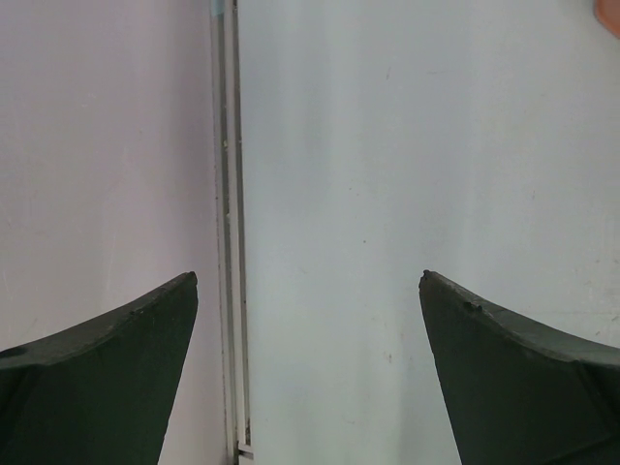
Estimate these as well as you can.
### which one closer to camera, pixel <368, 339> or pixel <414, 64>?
Pixel <414, 64>.

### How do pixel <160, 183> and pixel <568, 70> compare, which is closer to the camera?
Pixel <568, 70>.

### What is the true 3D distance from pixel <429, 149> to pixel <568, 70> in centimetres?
Approximately 12.6 cm.

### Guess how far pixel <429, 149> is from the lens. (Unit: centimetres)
Approximately 35.9 cm.

